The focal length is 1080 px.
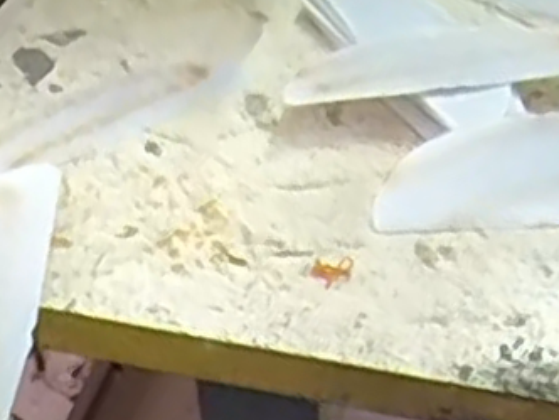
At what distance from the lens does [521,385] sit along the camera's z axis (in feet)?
1.835

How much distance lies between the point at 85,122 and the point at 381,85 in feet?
0.666

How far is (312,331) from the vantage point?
58.9 cm

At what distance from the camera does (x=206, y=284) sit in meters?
0.617

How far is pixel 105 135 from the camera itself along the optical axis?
0.728 metres

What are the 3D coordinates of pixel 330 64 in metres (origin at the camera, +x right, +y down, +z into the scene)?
(0.034, -0.097, 0.734)

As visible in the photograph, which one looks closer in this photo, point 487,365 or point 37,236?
point 487,365

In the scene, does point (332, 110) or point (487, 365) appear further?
point (332, 110)

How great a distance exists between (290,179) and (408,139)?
9.2cm

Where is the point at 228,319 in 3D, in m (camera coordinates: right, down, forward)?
(-0.028, 0.061, 0.595)

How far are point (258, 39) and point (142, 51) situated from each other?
0.300ft

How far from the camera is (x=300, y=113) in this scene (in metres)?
0.730

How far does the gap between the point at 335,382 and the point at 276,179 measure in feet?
0.520

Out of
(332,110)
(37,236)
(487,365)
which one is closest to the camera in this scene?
(487,365)

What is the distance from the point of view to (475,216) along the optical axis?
2.144 feet

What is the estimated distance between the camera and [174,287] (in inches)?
24.19

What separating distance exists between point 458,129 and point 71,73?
29.0cm

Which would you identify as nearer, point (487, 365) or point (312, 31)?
point (487, 365)

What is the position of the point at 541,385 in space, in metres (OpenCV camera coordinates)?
(0.133, 0.089, 0.558)

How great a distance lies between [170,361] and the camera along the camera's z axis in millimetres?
603

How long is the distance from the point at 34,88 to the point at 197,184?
0.173 m

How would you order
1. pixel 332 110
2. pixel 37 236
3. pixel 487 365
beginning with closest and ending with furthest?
pixel 487 365 < pixel 37 236 < pixel 332 110

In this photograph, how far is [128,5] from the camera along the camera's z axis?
878mm
